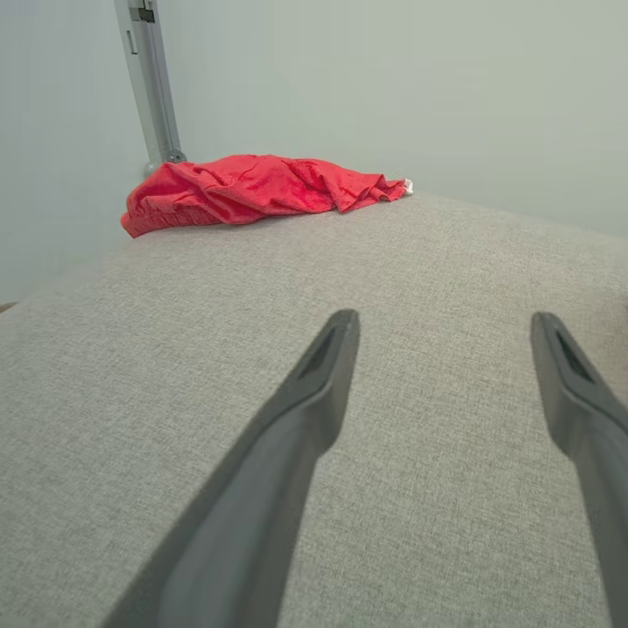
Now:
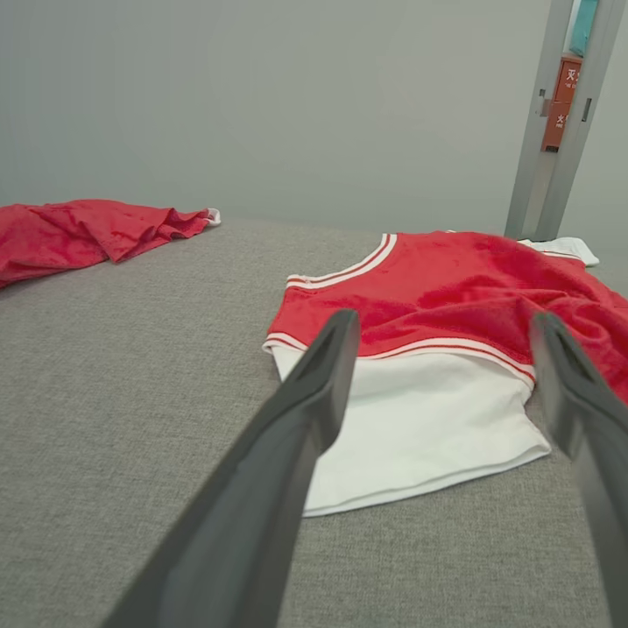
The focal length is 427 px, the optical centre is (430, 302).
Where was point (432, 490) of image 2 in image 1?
out of view
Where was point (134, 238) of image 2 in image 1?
[354, 195]
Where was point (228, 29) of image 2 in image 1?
[427, 21]
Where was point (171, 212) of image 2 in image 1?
[380, 178]
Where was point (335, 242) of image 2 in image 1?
[512, 221]
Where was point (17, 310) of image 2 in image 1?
[274, 237]
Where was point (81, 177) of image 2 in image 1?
[278, 142]
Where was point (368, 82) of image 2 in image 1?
[546, 78]
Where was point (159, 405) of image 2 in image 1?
[398, 325]
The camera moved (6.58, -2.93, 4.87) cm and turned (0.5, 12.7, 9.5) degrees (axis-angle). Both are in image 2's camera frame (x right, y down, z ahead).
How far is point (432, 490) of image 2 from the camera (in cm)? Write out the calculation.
Same point in image 1: out of view, so can't triangulate
Depth: about 20.4 cm
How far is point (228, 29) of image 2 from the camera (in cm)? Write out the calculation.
Same point in image 1: (427, 21)
Lens distortion: too large to triangulate
Depth: about 59.9 cm
